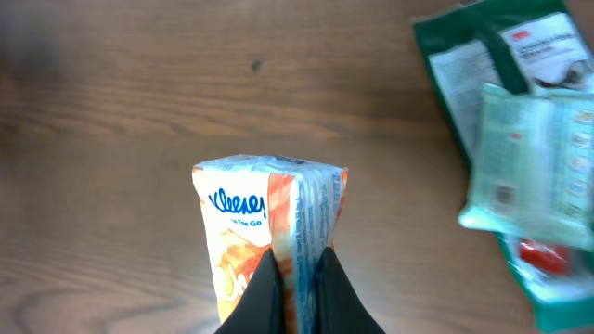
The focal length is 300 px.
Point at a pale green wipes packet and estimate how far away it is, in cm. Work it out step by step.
Position in the image: (531, 179)
Edges: (525, 237), (553, 90)
Span in pixels = sqrt((553 - 525)^2 + (237 - 90)^2) = 150 px
Physical span: about 12.4 cm
Distance from the camera = focal length * physical span / span in pixels = 300 * 12.4 / 150 = 24.8 cm
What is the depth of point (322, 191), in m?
0.086
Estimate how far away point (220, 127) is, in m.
0.338
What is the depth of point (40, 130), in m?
0.385
